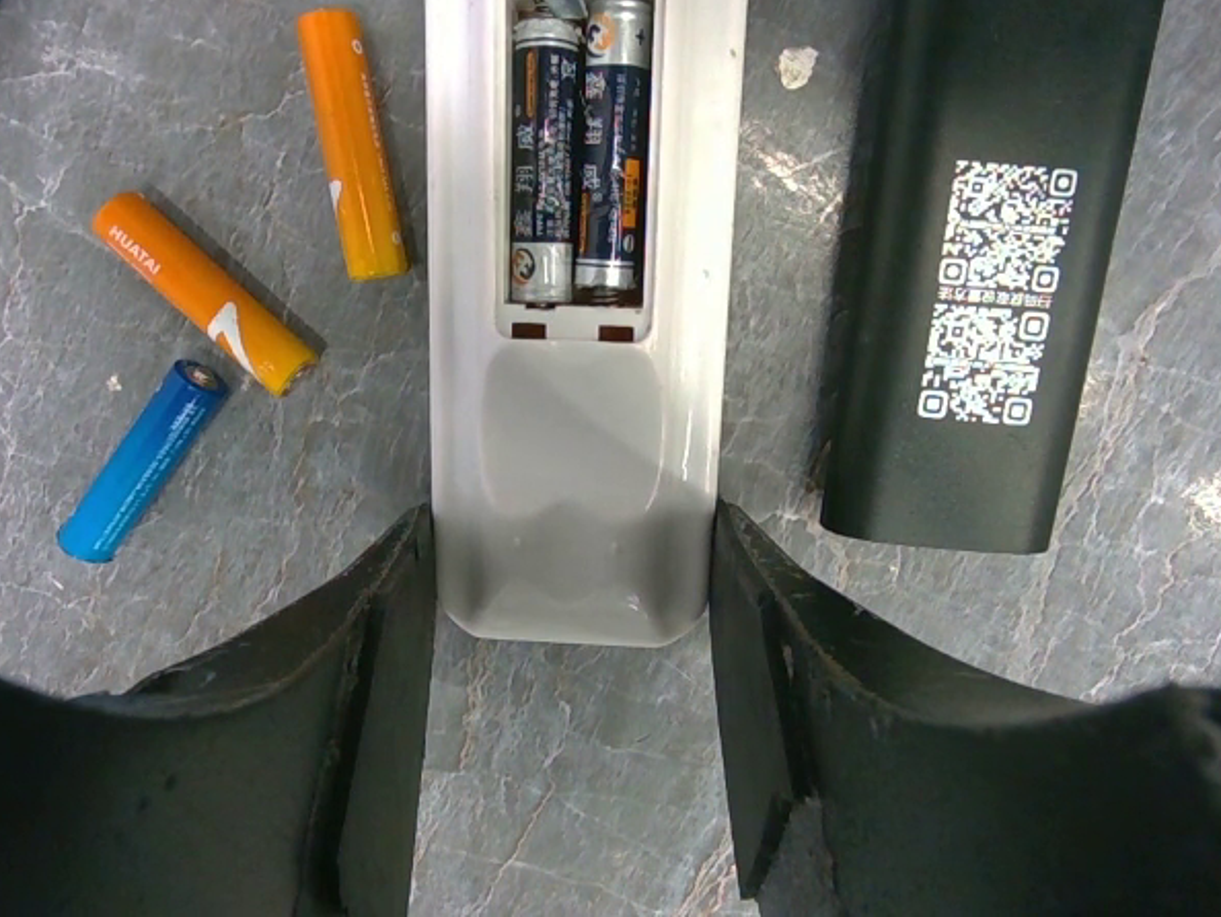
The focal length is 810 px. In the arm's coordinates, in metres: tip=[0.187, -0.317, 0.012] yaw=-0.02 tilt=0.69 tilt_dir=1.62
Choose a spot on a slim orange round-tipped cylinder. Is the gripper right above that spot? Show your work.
Slim orange round-tipped cylinder: at (364, 208)
Spot straight below the gripper: (577, 530)
Offset right in the picture: about -0.034 m
Offset up in the picture: about 0.057 m
Picture right, in the arm's axes = (cos(yaw), sin(yaw)) = (cos(-0.02), sin(-0.02)) = (1.000, -0.020)
Picture up, in the arm's axes = (-sin(yaw), cos(yaw)) = (0.020, 1.000)
Move = offset right * picture right + offset up * picture up = -0.034 * (1.000, -0.020) + 0.057 * (0.020, 1.000) = (-0.033, 0.058) m
New position = tip + move = (0.187, -0.317) + (-0.033, 0.058) = (0.154, -0.259) m
Distance to move = sqrt((-0.033)^2 + 0.058^2) = 0.067 m
Lined up (within 0.02 m)? 0.067 >= 0.02, so no
